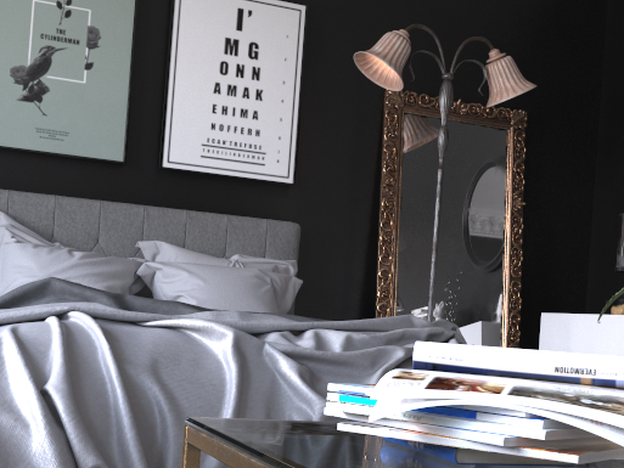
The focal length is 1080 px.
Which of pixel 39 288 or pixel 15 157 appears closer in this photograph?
pixel 39 288

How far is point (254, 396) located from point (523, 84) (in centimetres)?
329

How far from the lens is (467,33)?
6.90m

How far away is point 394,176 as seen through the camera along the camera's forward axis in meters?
6.61

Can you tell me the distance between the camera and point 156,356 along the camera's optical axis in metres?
3.50

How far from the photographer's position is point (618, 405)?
1.17 m

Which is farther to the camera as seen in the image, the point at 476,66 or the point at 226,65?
the point at 476,66

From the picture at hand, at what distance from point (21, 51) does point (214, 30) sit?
41.3 inches

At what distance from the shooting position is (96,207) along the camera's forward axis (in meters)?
5.96

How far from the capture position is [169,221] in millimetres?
6076

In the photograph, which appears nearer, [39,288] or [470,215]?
[39,288]

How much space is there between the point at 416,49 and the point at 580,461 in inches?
231

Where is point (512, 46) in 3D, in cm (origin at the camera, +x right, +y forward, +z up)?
(130, 700, 121)

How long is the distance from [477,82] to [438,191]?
3.89 ft

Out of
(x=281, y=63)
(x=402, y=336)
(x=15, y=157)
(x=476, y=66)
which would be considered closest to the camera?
(x=402, y=336)

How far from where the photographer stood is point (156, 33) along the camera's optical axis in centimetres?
628

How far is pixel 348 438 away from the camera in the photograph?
1.47 meters

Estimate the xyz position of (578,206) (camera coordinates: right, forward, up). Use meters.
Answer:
(1.78, 7.10, 0.19)

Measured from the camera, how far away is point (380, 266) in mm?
6492

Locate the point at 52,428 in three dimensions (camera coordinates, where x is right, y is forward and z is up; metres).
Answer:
(-0.73, 3.11, -0.55)

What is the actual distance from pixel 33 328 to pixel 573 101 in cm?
460

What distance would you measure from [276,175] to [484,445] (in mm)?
5272

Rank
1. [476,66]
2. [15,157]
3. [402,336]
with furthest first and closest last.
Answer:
1. [476,66]
2. [15,157]
3. [402,336]
